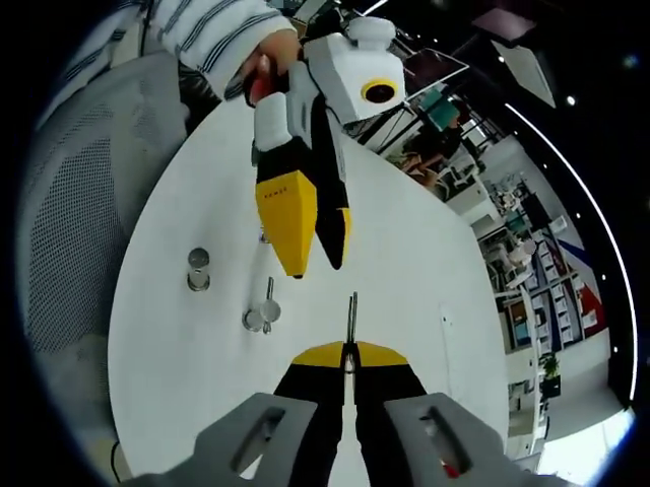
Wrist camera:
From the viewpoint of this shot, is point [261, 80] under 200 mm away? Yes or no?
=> yes
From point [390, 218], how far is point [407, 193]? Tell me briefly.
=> About 186 mm apart.
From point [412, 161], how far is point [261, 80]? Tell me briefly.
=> Best guess: 2134 mm.
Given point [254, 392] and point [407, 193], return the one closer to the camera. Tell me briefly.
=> point [254, 392]
